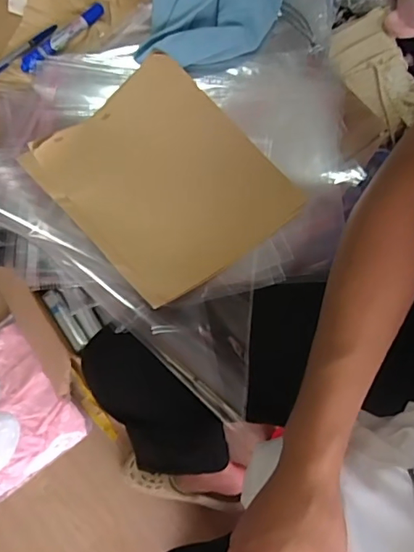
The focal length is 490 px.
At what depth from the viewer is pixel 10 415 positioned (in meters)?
1.01

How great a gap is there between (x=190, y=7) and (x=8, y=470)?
89.2 cm

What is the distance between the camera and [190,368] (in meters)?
0.49

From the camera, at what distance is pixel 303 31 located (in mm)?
627

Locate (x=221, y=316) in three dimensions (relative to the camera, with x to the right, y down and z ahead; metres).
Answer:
(0.016, 0.042, 0.521)

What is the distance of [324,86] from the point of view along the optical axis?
0.62 meters

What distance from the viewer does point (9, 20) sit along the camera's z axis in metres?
0.69

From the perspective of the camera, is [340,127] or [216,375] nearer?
[216,375]

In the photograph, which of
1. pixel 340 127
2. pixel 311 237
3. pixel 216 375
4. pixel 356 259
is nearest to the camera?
pixel 356 259

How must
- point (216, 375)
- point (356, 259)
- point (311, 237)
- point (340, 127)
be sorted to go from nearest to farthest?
point (356, 259)
point (216, 375)
point (311, 237)
point (340, 127)

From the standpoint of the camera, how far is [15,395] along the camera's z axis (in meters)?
1.03

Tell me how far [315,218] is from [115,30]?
35.7 centimetres

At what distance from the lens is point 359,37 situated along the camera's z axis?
74.9 centimetres

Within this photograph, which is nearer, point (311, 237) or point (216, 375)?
point (216, 375)

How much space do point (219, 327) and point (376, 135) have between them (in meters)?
0.35

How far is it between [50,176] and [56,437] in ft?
2.09

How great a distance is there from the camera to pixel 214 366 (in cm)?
49.1

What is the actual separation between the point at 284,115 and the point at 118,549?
84.6cm

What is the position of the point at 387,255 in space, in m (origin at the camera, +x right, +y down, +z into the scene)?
(0.145, -0.017, 0.393)

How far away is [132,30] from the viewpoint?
2.084 feet

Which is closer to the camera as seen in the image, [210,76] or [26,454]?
[210,76]

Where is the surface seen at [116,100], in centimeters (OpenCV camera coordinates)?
(-11.5, -22.5, 63.5)

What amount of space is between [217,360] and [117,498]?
25.37 inches
